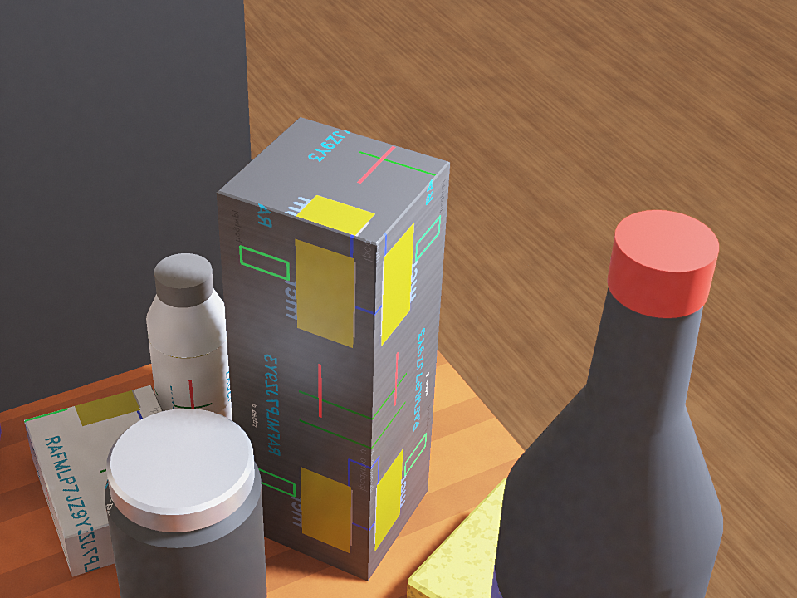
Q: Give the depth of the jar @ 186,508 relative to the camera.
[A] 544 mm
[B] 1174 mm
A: A
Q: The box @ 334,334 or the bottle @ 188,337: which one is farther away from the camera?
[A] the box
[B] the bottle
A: B
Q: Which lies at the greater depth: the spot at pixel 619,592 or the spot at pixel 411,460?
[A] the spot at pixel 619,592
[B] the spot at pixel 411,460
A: B
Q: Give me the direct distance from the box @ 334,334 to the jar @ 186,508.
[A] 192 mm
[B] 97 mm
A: B
